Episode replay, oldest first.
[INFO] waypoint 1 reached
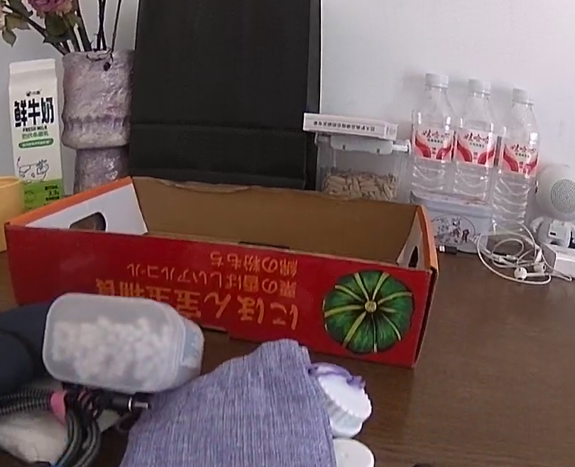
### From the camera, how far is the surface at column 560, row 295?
Around 534 millimeters

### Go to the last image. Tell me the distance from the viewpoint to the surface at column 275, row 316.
Around 354 millimeters

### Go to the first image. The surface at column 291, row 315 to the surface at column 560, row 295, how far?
Around 355 millimeters

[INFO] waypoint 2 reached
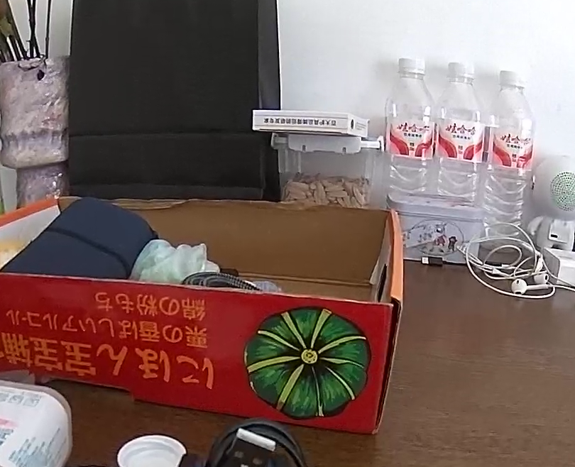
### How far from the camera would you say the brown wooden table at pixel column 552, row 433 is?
Around 252 millimeters

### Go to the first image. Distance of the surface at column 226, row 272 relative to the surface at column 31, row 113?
Around 513 millimeters

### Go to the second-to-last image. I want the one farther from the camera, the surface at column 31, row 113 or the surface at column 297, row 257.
The surface at column 31, row 113

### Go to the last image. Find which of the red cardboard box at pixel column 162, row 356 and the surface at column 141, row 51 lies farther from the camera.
The surface at column 141, row 51

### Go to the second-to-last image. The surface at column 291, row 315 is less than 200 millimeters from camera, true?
No

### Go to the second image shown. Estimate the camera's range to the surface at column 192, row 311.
Around 245 millimeters

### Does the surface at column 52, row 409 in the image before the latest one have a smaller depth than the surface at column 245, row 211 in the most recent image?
Yes

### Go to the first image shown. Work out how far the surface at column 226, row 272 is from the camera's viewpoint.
Around 351 millimeters

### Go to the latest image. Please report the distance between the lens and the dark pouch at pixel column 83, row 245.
Around 331 millimeters

